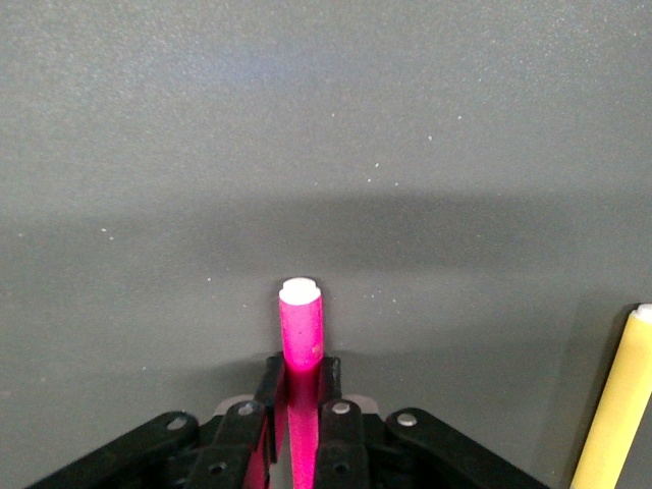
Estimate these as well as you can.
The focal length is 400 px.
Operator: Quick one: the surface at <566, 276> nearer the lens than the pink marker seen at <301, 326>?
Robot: No.
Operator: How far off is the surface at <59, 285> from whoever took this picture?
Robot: I'd estimate 14.7 cm.
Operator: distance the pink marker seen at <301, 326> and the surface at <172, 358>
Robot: 6.1 cm
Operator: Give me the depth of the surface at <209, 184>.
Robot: Around 14.2 cm.
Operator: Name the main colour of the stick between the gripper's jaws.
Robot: Bright pink
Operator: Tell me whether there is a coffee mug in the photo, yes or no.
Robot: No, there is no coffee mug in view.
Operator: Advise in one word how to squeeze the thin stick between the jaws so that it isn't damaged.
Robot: Gently
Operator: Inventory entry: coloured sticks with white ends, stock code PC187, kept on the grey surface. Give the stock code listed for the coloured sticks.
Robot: PC187
